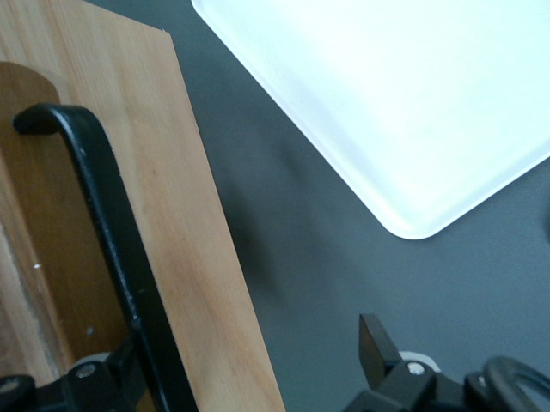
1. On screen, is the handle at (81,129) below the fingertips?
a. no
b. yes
a.
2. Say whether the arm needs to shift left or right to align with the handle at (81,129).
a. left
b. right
a.
